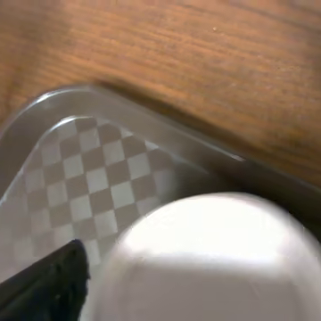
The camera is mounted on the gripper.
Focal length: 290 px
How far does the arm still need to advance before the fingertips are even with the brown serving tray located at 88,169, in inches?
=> Roughly 3.0 inches.
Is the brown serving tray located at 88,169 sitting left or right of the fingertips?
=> Left.
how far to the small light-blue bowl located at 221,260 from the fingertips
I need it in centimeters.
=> Roughly 3.1 centimeters.
